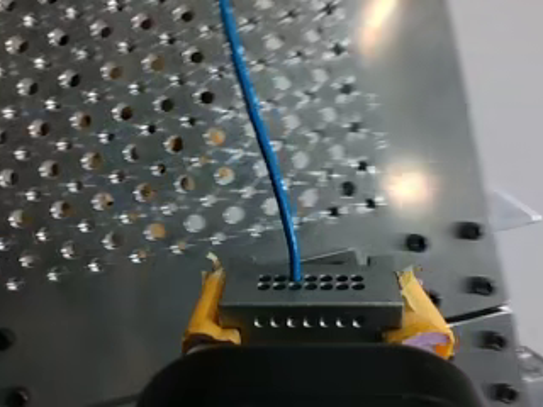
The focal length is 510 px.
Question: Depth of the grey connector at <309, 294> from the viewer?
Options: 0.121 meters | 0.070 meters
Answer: 0.121 meters

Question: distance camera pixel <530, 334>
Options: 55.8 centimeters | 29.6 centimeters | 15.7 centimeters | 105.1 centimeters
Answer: 29.6 centimeters

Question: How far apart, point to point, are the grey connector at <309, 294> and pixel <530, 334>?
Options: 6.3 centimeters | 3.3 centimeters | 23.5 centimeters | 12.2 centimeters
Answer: 23.5 centimeters

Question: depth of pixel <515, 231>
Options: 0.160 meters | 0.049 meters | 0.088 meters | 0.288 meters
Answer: 0.288 meters

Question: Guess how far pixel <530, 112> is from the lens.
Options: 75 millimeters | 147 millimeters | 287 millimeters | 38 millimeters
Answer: 287 millimeters

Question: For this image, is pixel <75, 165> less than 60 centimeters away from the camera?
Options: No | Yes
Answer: Yes

